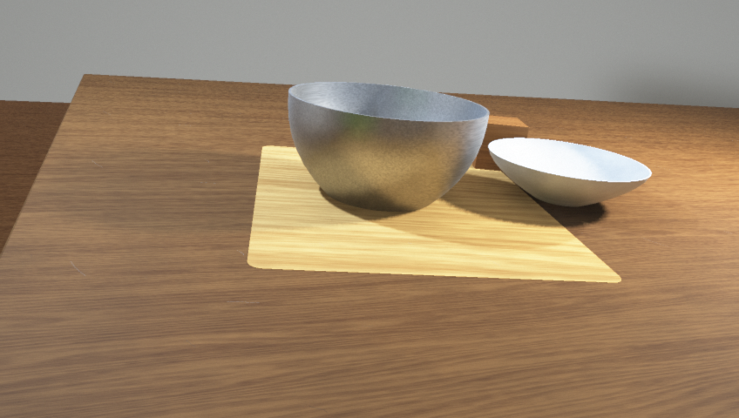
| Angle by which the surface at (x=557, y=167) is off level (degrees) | 36° |
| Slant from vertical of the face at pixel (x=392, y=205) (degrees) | 43° |
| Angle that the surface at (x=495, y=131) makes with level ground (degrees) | 90° |
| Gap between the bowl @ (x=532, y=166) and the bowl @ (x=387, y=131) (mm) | 28 millimeters |
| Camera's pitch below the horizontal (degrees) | 19° |
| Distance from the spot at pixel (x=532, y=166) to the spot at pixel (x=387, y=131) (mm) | 254 millimeters |
